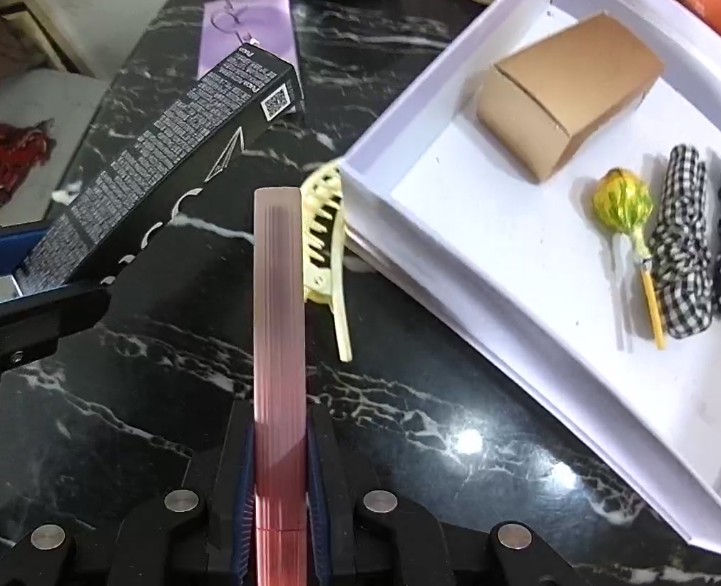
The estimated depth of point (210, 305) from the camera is 17 cm.
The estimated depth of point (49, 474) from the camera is 15 cm.
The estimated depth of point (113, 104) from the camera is 21 cm.
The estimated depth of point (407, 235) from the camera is 13 cm.
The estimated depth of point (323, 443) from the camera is 10 cm.
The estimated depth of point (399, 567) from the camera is 6 cm.
